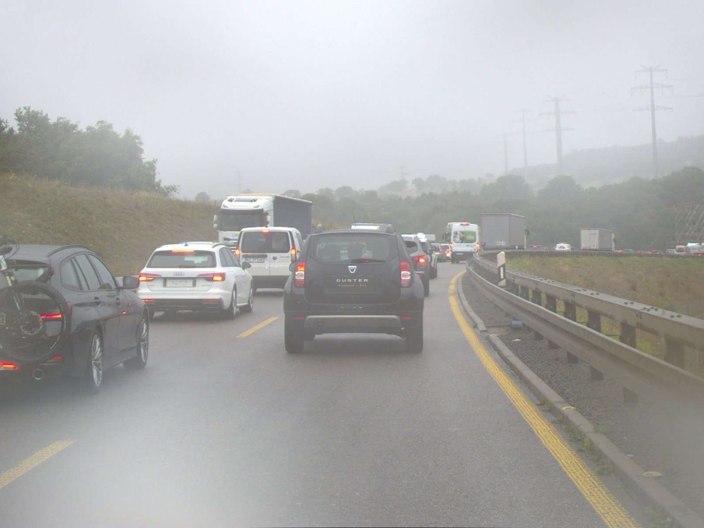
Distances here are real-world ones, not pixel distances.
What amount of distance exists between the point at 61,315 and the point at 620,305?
15.7ft

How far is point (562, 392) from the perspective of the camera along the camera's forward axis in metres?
13.9

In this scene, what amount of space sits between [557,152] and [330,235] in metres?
6.75

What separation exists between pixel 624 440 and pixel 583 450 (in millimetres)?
411

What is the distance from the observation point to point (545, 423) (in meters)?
12.1

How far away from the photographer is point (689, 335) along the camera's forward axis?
33.0 feet

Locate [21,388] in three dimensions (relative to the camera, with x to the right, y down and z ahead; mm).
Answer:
(-2839, 1062, 12985)

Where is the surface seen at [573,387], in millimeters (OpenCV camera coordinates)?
(2116, 1172, 14352)

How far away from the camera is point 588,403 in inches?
498

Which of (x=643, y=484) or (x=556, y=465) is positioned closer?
(x=643, y=484)

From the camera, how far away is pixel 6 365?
494 inches

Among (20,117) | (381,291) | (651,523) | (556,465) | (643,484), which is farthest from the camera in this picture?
(381,291)

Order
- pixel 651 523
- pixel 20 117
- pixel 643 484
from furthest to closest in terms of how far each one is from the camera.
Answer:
pixel 20 117 > pixel 643 484 > pixel 651 523

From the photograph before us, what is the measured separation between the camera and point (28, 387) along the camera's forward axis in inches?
507

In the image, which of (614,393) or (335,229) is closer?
(614,393)

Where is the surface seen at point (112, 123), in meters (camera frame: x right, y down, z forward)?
(-2.05, -1.19, 12.90)

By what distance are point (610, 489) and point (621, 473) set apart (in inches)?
16.4

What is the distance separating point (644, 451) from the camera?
10141 mm

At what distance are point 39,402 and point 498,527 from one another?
231 inches

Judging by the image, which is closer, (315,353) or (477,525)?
(477,525)

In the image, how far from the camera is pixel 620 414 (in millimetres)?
11848

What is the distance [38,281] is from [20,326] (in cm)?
42

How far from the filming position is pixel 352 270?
18.6m
